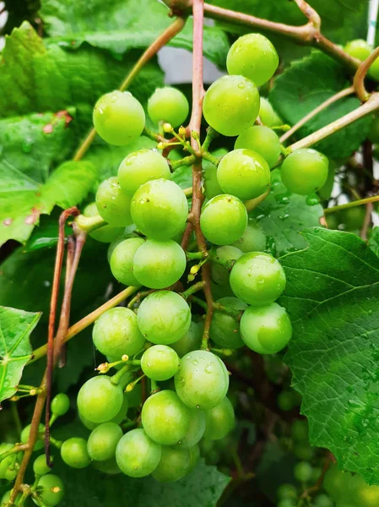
**What would you say the width of the green grape at pixel (231, 105) is? Give it in inches. Return JSON.**
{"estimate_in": 0.6}

**Find the distance between the grape stem at pixel (136, 71) and the camera. Give it in inches. Return JSON.**
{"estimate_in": 8.4}

**Of the green grape leaf at pixel (314, 93) and the green grape at pixel (231, 105), which one is farther from the camera? Return JSON.**
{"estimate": "green grape leaf"}

